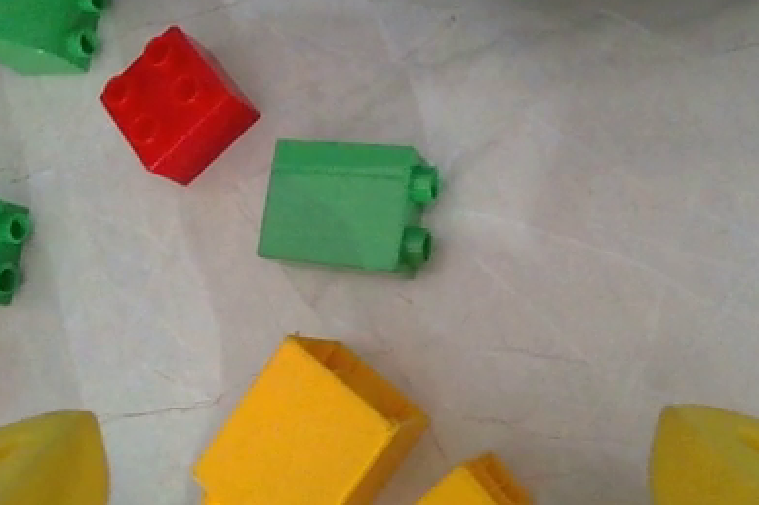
**In the wrist camera image, which vertical direction is the yellow lego at pixel (319, 431) from the green lego at pixel (344, 205)? Reply with down or up.**
down

**are my fingertips left of the yellow lego at pixel (319, 431)?**
no

